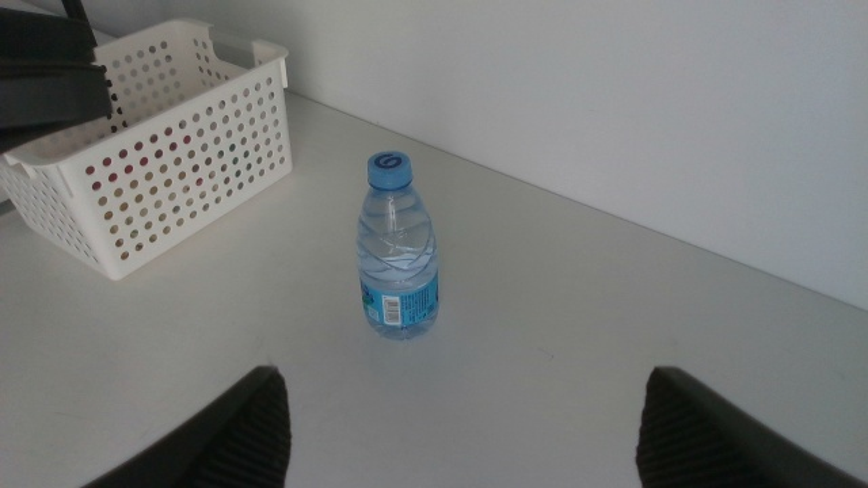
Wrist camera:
Give me the width of the bottle, please. Use centimeters. -> 6.3 cm, roughly.
Estimate how far from the lens the bottle is. Use centimeters. -> The camera is 46.0 cm from the bottle.
what is distance of the white perforated dustbin to the camera
Use centimeters. -> Maybe 54.2 cm.
